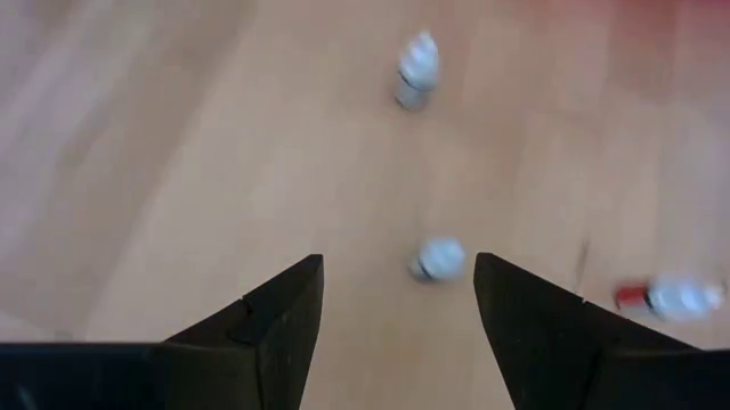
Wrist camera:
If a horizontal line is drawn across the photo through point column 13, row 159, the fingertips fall below it.
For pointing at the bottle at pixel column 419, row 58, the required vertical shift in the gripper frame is up.
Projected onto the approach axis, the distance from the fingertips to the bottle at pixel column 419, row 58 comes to 0.11 metres.
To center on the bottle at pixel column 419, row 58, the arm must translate right.
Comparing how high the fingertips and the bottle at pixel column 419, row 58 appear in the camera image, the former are lower.
